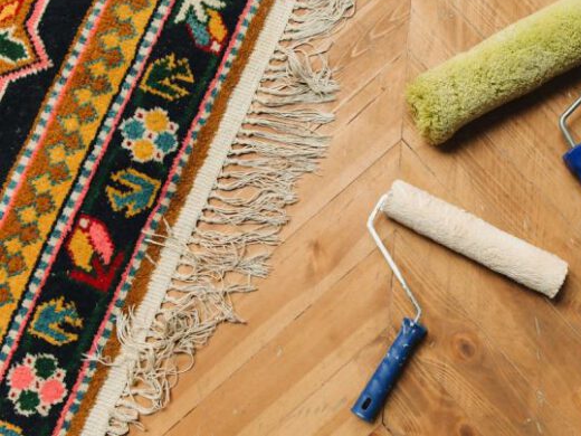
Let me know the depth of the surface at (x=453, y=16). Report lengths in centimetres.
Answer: 123.0 cm
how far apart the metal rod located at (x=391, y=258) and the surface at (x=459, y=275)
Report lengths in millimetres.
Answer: 72 mm
